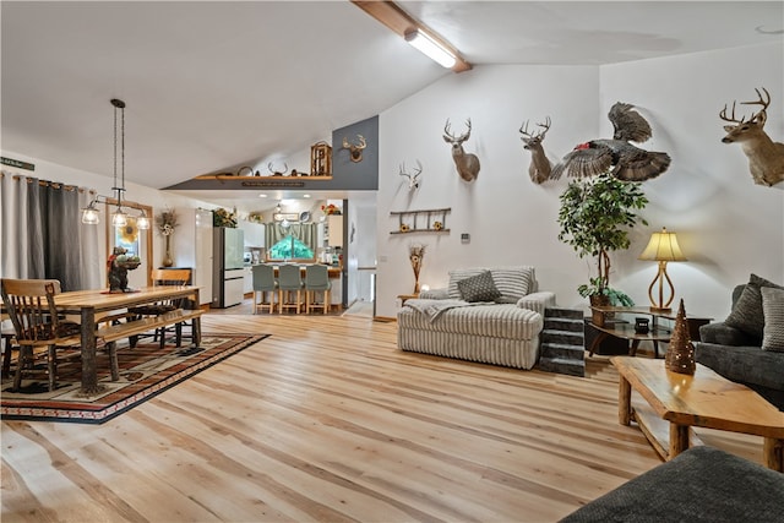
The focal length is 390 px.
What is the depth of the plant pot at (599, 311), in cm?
413.7
